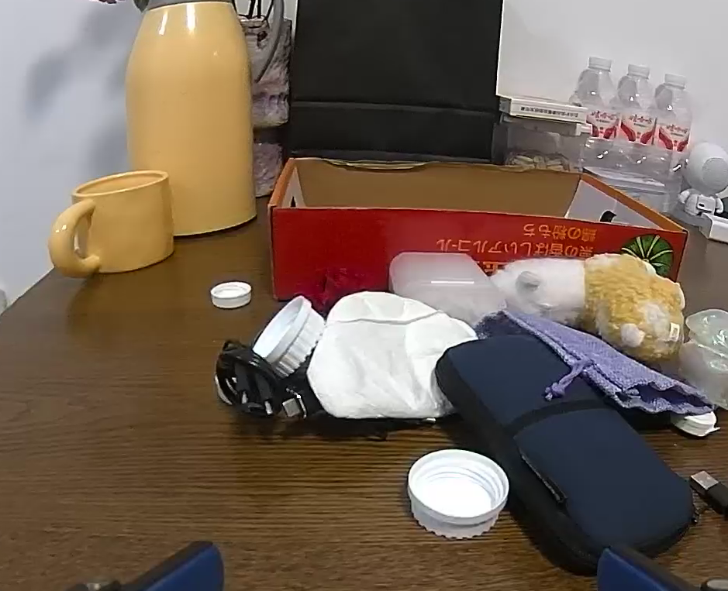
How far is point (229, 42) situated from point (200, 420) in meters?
0.42

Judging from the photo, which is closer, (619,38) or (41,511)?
(41,511)

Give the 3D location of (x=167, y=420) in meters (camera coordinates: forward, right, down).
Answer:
(0.286, -0.104, 0.062)

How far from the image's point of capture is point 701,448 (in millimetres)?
266

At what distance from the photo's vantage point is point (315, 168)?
23.88 inches

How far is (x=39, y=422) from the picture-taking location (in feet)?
0.93

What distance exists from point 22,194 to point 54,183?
0.07 metres

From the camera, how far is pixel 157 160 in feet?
1.81

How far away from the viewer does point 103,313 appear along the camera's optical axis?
1.364 feet

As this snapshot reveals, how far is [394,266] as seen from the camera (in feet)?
1.30

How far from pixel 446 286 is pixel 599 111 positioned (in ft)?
1.81

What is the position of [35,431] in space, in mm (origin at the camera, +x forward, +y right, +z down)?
(275, -183, 66)

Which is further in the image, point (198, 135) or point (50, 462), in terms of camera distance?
point (198, 135)

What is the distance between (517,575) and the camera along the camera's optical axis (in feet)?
0.64

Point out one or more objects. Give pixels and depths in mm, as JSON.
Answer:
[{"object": "plush toy", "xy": [613, 303], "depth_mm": 326}, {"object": "yellow jug", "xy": [191, 109], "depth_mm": 542}, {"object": "large white lid", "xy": [458, 494], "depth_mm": 215}, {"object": "open red cardboard box", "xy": [474, 241], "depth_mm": 411}, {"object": "white cloth bag", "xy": [388, 365], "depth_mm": 282}, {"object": "small cap", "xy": [231, 295], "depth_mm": 417}]

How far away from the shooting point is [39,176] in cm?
83.3

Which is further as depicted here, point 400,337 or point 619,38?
point 619,38

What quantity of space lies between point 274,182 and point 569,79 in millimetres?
448
